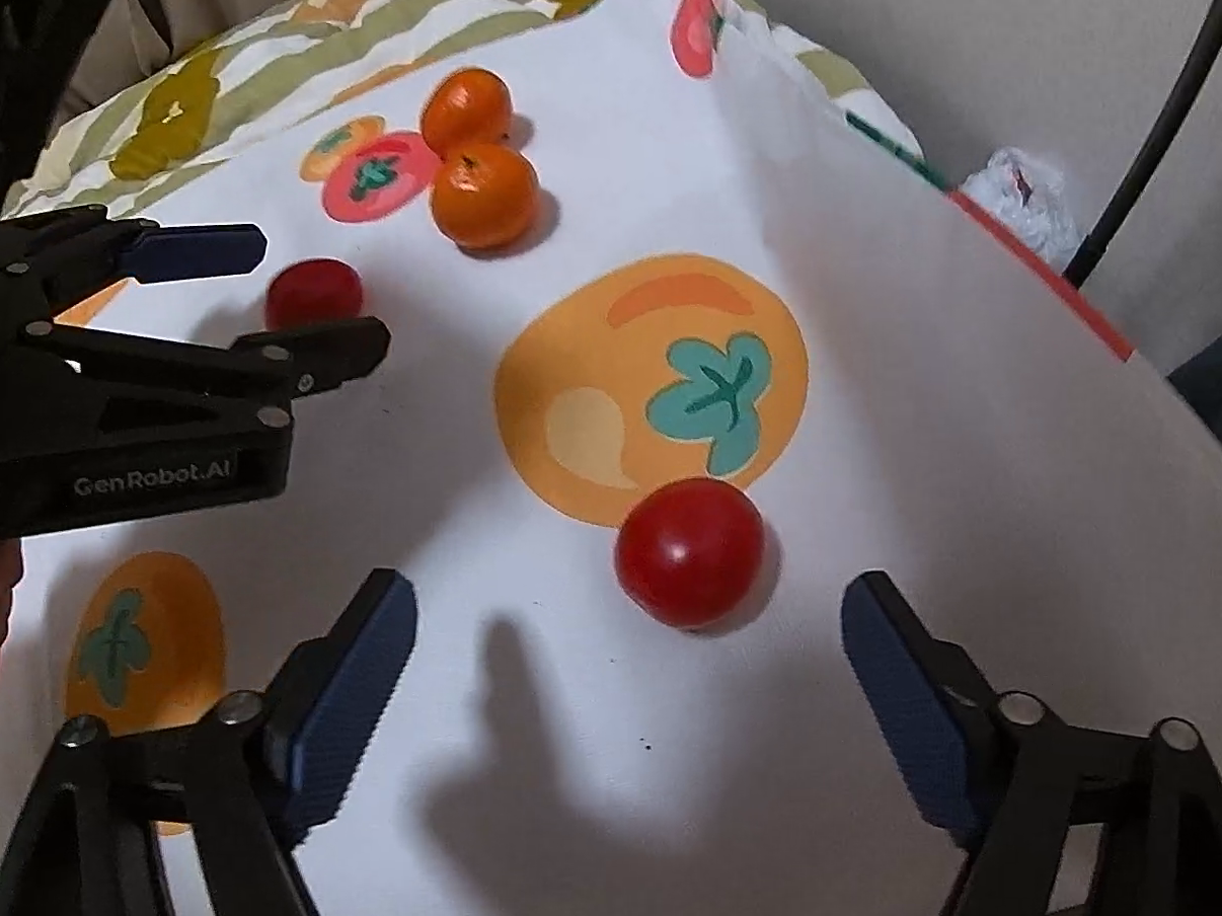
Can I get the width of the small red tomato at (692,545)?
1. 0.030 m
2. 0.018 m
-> 1
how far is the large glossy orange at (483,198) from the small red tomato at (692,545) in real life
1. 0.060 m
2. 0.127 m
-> 2
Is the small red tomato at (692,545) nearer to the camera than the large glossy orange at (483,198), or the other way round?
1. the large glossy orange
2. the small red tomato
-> 2
